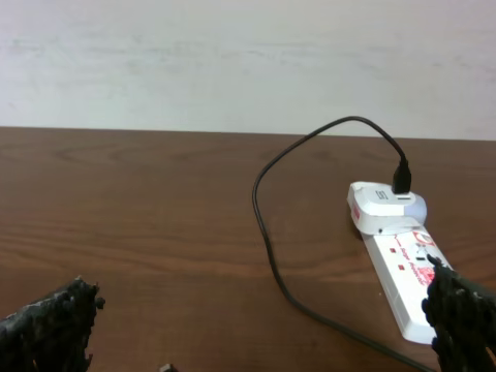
**Question:** Checking alignment with the white adapter at (x=389, y=215): does the arm go left or right?
**Answer:** Right

**Question:** How far is the white adapter at (x=389, y=215) beyond where the jaws currently end, along the gripper axis? (Unit: cm) Roughly is fine.
**Answer:** 22 cm

